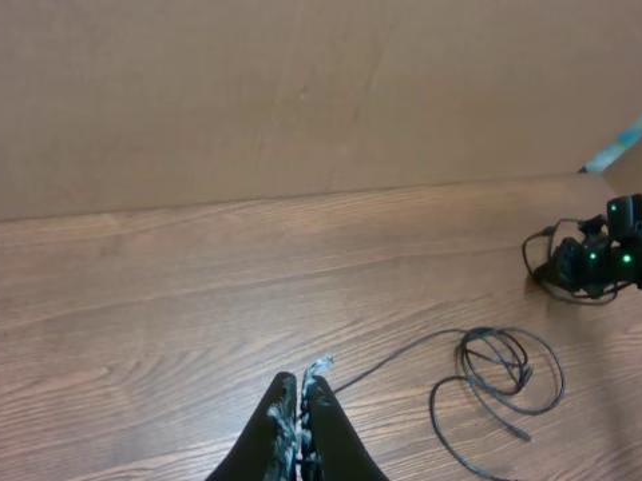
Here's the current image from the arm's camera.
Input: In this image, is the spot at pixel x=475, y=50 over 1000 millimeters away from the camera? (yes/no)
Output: No
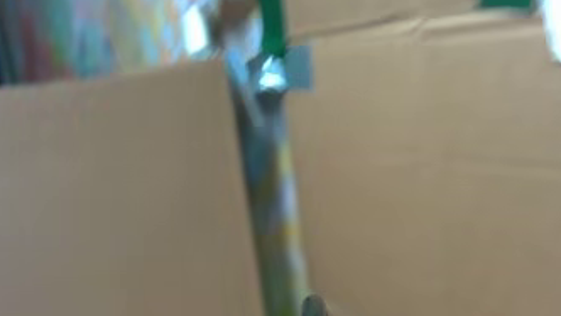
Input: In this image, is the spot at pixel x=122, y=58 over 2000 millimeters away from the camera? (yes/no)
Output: No
